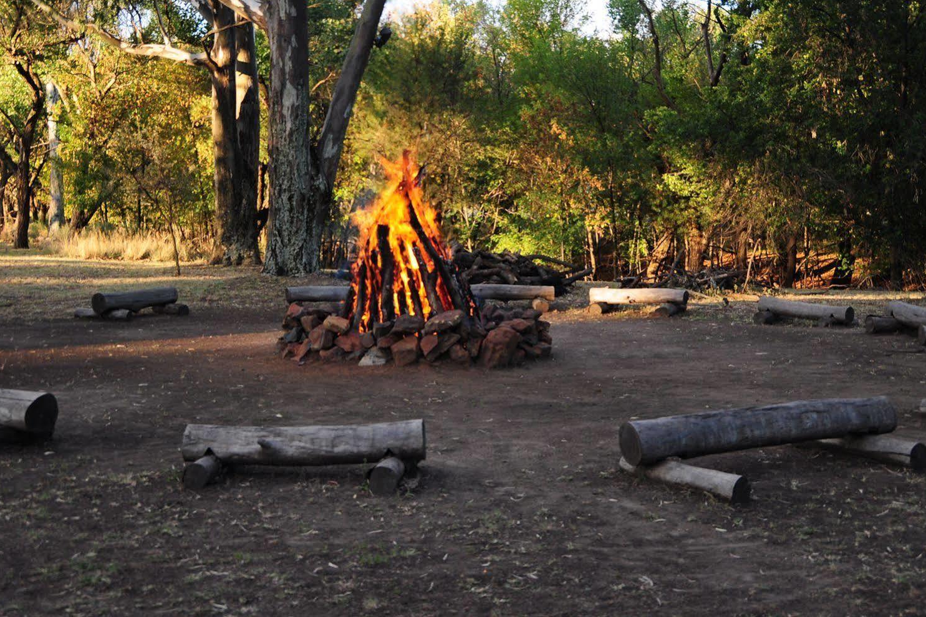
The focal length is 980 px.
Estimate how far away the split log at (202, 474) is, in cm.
559.0
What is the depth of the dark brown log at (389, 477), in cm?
556.2
